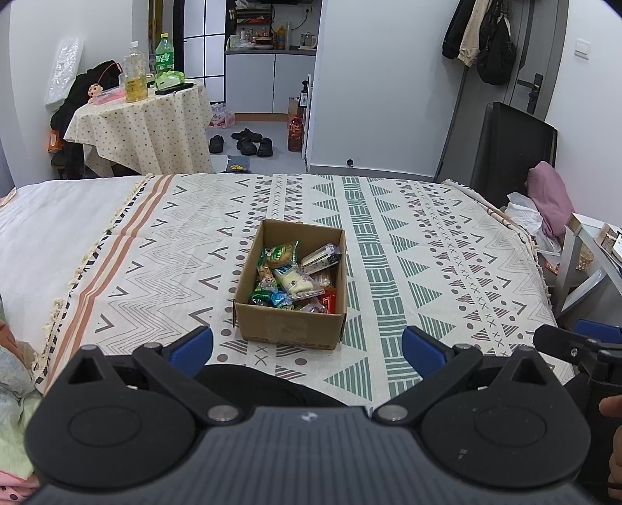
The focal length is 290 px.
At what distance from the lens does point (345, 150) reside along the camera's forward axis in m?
1.782

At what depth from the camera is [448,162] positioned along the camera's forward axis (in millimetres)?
1698

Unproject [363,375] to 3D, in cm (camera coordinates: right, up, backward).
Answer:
(8.3, -17.5, -40.0)

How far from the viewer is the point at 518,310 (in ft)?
1.639

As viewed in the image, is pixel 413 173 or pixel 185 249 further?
pixel 413 173

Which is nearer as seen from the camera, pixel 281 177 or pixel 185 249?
pixel 185 249

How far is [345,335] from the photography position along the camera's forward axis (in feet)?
1.487

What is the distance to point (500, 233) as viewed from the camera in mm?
665

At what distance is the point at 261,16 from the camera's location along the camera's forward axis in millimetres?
2182

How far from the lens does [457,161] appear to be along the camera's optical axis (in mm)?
1591

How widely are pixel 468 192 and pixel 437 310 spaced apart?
0.563 m

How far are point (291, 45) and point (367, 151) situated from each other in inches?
70.96

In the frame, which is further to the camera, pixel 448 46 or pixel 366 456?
pixel 448 46

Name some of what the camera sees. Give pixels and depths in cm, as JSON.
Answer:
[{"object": "box", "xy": [290, 330], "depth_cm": 39.1}]

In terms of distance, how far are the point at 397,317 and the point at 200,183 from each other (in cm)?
65.7

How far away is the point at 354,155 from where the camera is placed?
1.800 meters

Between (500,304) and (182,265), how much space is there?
66.7 cm

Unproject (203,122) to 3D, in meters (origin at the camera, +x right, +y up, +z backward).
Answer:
(-0.427, 0.551, -1.028)
